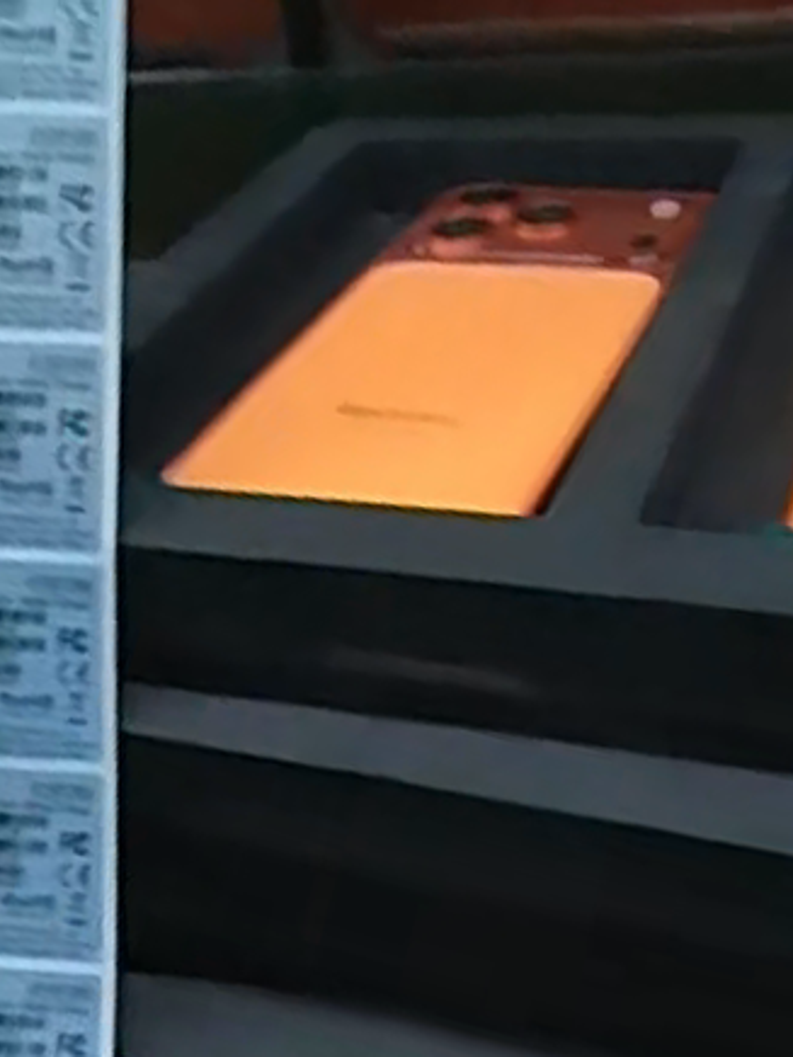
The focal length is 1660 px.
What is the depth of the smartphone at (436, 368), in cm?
35.7
